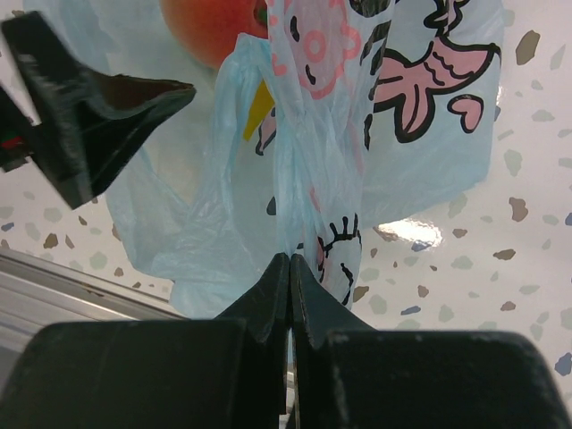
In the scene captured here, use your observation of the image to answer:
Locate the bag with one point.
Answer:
(308, 161)

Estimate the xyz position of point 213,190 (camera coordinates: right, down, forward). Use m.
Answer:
(-0.063, -0.023, 0.278)

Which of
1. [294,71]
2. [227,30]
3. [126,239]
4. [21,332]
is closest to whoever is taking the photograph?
[294,71]

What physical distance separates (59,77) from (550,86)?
10.85 inches

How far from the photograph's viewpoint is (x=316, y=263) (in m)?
0.144

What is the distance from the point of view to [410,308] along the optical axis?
29.0 centimetres

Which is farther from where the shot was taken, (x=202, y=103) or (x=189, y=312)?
(x=189, y=312)

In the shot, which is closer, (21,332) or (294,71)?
(294,71)

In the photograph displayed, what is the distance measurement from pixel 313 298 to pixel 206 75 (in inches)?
8.73

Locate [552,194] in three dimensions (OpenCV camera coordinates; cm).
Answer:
(18.5, -1.8, 24.8)

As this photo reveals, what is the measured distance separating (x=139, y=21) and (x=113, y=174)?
0.516ft

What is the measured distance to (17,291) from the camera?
0.349 metres

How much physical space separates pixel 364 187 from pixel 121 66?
0.209 meters

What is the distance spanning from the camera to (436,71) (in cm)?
23.7

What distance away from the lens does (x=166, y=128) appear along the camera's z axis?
279mm

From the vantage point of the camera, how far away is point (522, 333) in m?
0.280

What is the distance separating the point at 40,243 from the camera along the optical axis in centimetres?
33.1

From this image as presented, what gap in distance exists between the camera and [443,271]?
0.276 metres
